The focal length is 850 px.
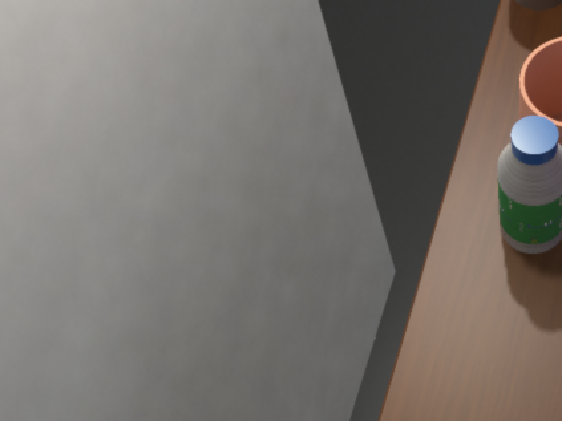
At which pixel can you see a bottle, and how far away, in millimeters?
[533, 186], 539 millimeters

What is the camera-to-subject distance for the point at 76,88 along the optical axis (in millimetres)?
631

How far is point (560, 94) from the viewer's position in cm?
64.1

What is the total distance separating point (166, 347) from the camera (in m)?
0.83

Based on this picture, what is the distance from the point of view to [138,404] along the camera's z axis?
0.80 meters
